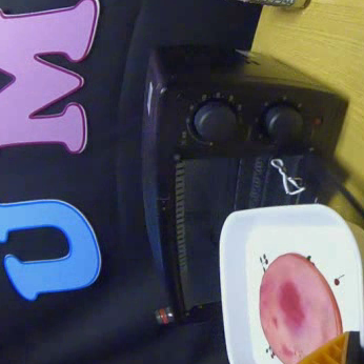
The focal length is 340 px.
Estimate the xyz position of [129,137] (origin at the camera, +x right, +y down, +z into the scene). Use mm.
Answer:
(-125, -108, 763)

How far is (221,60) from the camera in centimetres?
39.6

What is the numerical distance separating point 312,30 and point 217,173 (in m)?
0.245

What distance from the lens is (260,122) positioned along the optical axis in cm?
30.3

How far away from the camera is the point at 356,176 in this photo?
0.316m

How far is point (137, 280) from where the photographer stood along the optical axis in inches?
36.80

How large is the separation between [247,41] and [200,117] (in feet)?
1.631

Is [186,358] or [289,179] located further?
[186,358]

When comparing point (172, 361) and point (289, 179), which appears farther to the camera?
point (172, 361)

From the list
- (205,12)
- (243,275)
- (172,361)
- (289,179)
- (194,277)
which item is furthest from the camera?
(172,361)

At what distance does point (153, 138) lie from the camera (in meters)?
0.313

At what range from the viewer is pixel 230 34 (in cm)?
67.5

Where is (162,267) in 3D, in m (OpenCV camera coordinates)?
(-0.029, 0.110, 0.400)

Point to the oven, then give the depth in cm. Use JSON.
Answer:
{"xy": [237, 141], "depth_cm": 31.0}

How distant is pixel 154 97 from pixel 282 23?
298mm

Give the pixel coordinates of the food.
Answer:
(296, 310)

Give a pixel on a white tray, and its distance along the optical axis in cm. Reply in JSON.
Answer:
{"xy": [241, 299], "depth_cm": 26.6}

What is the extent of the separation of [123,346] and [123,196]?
57.8 cm

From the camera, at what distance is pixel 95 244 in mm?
872

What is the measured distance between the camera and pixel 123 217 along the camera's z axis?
85.1cm
